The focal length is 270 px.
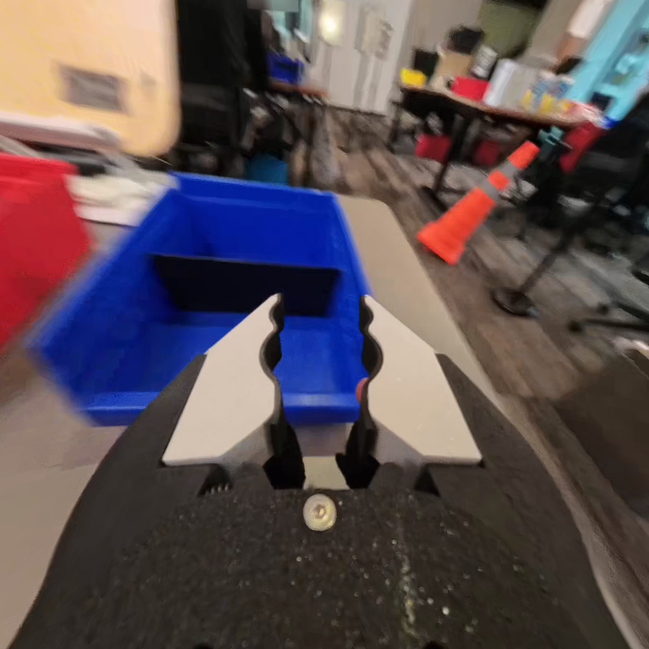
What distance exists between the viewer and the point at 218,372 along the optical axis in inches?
3.37

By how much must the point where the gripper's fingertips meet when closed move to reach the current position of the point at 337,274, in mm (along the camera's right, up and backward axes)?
(15, 40, -146)

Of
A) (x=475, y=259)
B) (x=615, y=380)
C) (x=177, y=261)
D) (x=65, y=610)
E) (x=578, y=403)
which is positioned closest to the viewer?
(x=65, y=610)

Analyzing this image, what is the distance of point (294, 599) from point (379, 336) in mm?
75

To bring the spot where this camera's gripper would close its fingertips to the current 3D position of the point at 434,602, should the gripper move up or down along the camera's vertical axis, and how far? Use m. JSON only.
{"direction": "down", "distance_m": 0.056}

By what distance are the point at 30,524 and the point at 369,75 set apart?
649.0 centimetres

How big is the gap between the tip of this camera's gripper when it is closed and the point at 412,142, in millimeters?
5362

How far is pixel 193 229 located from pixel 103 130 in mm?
140

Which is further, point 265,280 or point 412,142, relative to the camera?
point 412,142

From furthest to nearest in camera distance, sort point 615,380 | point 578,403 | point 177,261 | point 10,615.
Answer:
point 578,403
point 615,380
point 177,261
point 10,615

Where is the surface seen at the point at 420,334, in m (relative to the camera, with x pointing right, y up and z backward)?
(0.126, -0.013, -0.356)

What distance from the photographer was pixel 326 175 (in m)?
2.176

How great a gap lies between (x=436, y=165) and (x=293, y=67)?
2575 mm

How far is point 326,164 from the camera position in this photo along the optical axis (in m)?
2.131

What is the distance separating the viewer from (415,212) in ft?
7.885

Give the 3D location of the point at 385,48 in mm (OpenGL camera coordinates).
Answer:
(822, 3746, -3691)

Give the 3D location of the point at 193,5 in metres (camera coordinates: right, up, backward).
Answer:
(-0.542, 1.317, -1.123)

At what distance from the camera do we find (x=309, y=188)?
7.905 feet

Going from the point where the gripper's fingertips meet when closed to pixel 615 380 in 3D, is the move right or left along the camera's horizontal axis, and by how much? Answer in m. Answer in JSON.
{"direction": "right", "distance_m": 1.008}

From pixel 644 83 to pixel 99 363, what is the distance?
22.576 feet

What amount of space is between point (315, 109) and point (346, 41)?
418.9 centimetres

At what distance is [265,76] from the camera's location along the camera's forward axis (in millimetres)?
1526

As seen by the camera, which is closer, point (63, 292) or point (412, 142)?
point (63, 292)

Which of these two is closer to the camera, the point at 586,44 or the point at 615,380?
the point at 615,380

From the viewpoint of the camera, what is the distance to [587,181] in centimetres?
200.1

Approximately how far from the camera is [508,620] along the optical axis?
38 millimetres

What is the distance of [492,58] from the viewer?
12.672ft
